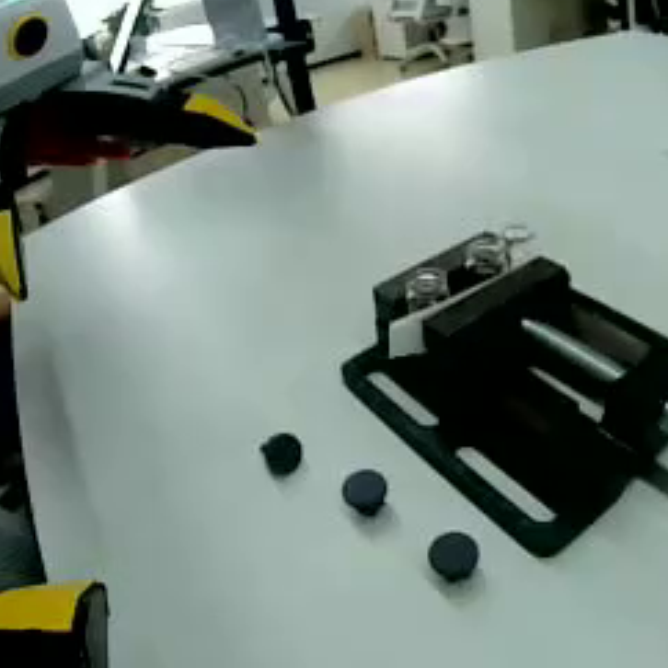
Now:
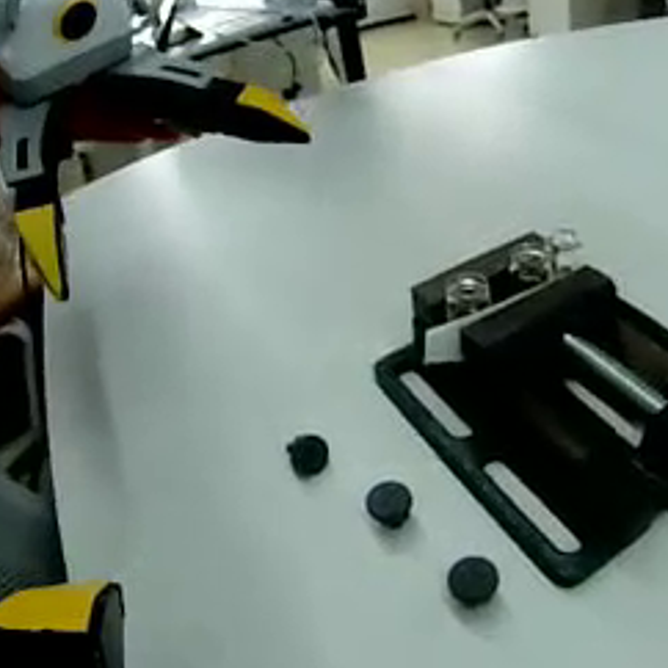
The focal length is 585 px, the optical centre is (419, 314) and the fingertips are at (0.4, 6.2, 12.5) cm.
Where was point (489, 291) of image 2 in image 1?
[448, 284]
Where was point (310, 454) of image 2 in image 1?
[283, 451]
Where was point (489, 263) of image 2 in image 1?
[447, 261]
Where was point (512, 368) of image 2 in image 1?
[473, 357]
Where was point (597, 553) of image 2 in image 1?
[572, 522]
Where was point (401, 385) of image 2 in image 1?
[368, 383]
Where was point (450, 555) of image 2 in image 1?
[428, 535]
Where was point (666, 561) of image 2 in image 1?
[641, 525]
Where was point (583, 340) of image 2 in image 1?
[541, 324]
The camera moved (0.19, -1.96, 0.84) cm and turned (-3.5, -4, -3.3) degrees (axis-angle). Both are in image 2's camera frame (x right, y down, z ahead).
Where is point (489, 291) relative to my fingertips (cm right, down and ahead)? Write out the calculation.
In image 1: (448, 284)
Lens distortion: small
Without the rotation = (448, 284) rotated by (3.5, 4, 3.3) degrees = (492, 251)
Shift in y = 251 - 291 = -40 px
Pixels from centre = 251 - 314 = -63 px
Depth = (focal length * move down - pixels from centre * move ahead) / shift = (585 * (-1.96) - (-63) * 0.84) / (-40) = (-1146.6 - (-52.92)) / (-40) = -1093.68 / (-40) = 27.3 cm
Right of the camera = (x - centre x) * depth / focal length = (489 - 419) * 27.3 / 585 = 3.3 cm
Down from the camera = (y - centre y) * depth / focal length = (291 - 314) * 27.3 / 585 = -1.1 cm
Offset = (right, down, depth) - fingertips = (3.3, -1.1, 27.3) - (0.4, 6.2, 12.5) = (2.9, -7.3, 14.8) cm
Between the fingers? no
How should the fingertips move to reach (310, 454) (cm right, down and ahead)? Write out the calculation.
In image 1: (283, 451)
Lens distortion: small
Without the rotation = (283, 451) rotated by (3.5, 4, 3.3) degrees = (320, 406)
Shift in y = 406 - 454 = -48 px
Pixels from centre = 406 - 314 = 92 px
Depth = (focal length * move down - pixels from centre * move ahead) / shift = (585 * (-1.96) - 92 * 0.84) / (-48) = (-1146.6 - 77.28) / (-48) = -1223.88 / (-48) = 25.5 cm
Right of the camera ≈ -4.9 cm
Down from the camera ≈ 6.3 cm
Offset = (right, down, depth) - fingertips = (-4.9, 6.3, 25.5) - (0.4, 6.2, 12.5) = (-5.3, 0.1, 13.0) cm
Between the fingers? no
